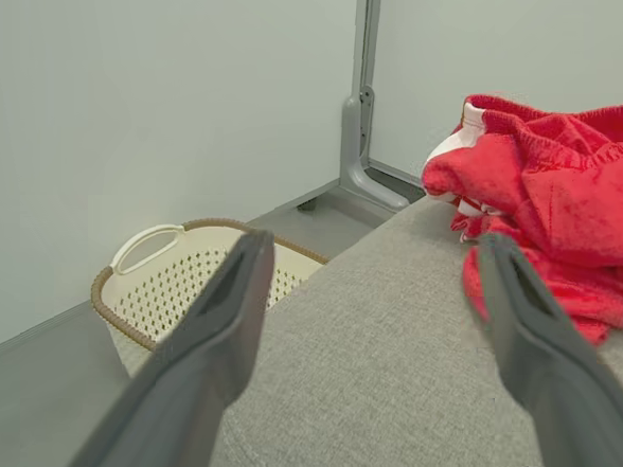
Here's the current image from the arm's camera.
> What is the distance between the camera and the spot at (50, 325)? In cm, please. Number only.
69.7
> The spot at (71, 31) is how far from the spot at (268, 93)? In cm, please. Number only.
31.7
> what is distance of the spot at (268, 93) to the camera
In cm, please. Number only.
82.3
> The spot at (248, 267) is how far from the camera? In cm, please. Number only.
9.3
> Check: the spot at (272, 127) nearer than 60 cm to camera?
No
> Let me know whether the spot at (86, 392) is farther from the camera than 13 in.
Yes
